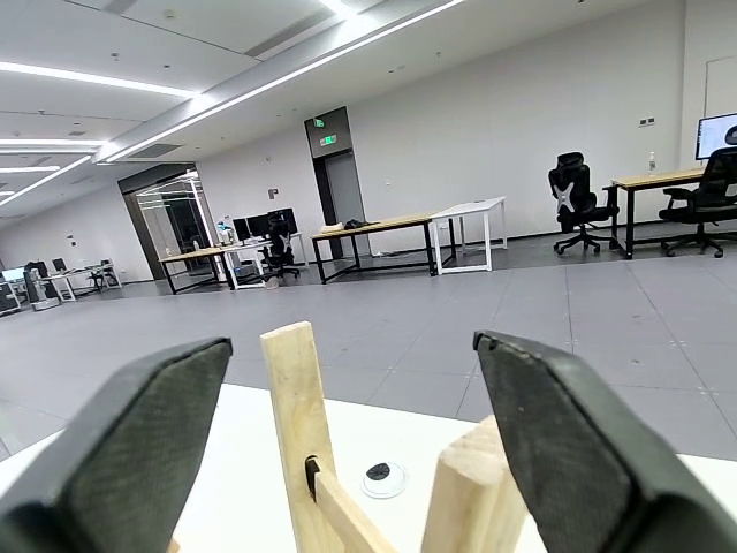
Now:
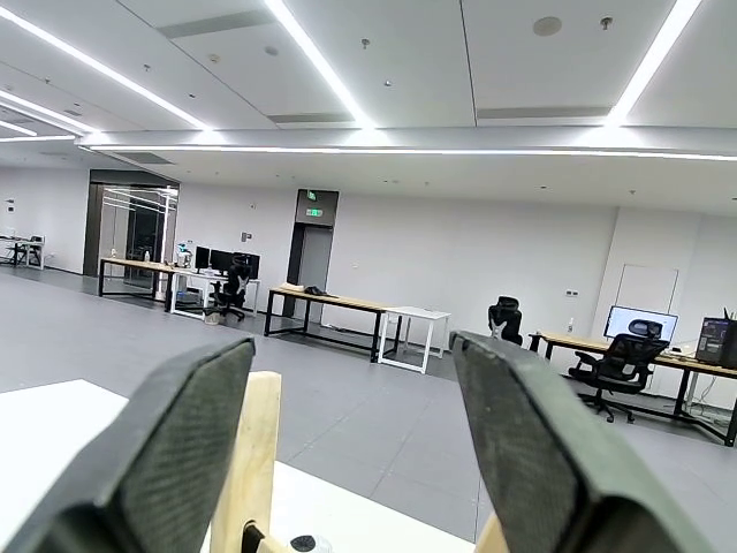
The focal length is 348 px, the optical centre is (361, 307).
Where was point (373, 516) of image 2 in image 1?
[443, 432]
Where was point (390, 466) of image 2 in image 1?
[476, 367]
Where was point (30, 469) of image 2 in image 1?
hidden
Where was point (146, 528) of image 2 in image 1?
on the gripper
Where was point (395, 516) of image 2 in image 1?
[466, 427]
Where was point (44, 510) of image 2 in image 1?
on the gripper
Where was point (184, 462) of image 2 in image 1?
on the gripper
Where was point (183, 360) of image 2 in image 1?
on the gripper
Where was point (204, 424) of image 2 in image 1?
on the gripper
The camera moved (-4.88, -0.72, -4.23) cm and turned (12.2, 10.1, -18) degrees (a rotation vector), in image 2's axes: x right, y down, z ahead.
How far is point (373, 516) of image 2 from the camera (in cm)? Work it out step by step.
In image 1: (443, 432)
Lens distortion: small
Corrected for the turn = (443, 432) rotated by (-12.2, -10.1, 18) degrees = (328, 532)
Shift in x = 328 − 373 = -45 px
Pixels from centre = 328 − 361 = -33 px
Depth = (focal length × move right − pixels from centre × move ahead) / shift = (348 × (-4.88) − (-33) × (-4.23)) / (-45) = (-1698.24 − 139.59) / (-45) = -1837.83 / (-45) = 40.8 cm
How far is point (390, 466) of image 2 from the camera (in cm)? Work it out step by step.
In image 1: (476, 367)
Lens distortion: small
Corrected for the turn = (476, 367) rotated by (-12.2, -10.1, 18) degrees = (381, 468)
Shift in x = 381 − 390 = -9 px, too small to triangulate
Depth ≈ 168.4 cm
